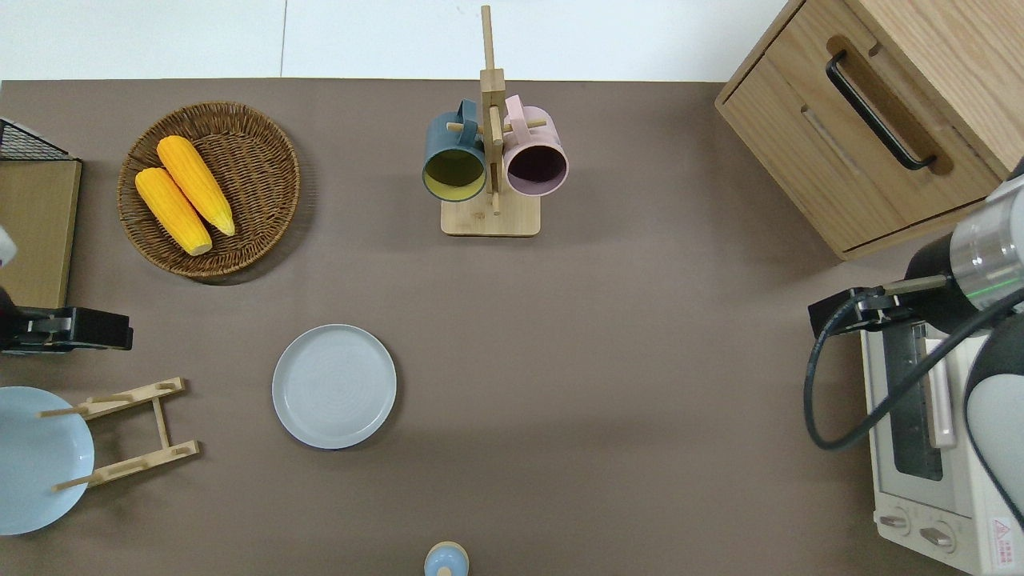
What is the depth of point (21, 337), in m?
0.41
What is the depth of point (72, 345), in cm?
45.4
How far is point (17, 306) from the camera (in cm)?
43.1
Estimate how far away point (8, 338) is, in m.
0.40
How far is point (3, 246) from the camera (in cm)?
35.2
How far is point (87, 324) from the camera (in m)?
0.43
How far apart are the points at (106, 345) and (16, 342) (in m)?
0.06
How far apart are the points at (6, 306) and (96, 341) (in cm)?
6.1
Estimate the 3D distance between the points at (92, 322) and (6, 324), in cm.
5.2
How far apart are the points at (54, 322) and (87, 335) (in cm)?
2.3
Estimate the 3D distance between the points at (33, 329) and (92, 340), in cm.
3.7
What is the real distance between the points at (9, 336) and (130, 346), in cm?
11.4
